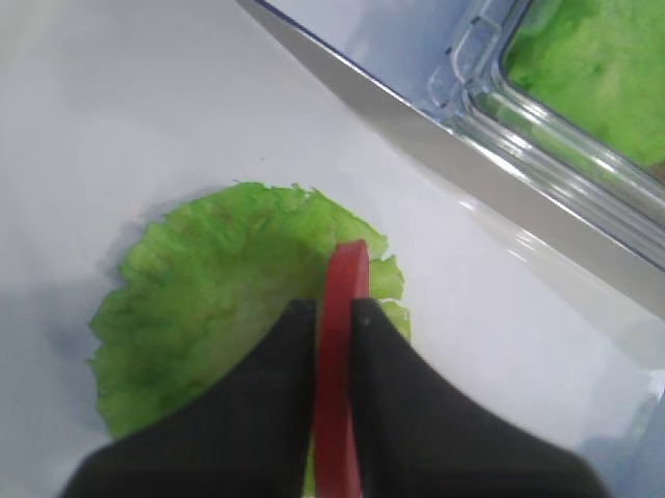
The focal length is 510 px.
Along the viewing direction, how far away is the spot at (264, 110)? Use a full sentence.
The z-distance from the camera to the spot at (264, 110) is 8.5 inches.

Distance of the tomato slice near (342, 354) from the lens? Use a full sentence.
The distance between the lens and the tomato slice near (342, 354) is 4.8 inches.

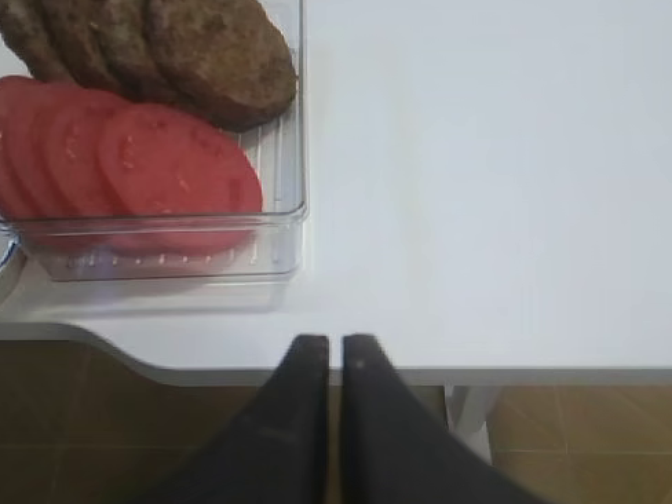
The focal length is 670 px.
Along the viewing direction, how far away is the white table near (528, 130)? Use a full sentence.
The z-distance from the camera to the white table near (528, 130) is 15.1 inches.

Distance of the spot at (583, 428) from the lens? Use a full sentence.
The distance between the lens and the spot at (583, 428) is 44.0 inches.

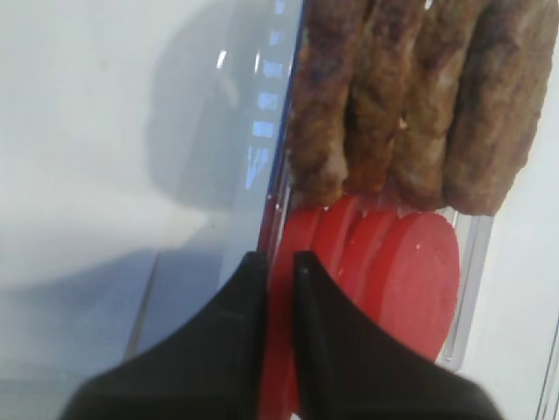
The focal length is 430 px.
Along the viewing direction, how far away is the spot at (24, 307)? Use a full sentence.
The z-distance from the camera to the spot at (24, 307) is 6.5 inches.

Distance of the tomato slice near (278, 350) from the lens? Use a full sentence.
The distance between the lens and the tomato slice near (278, 350) is 4.5 inches.

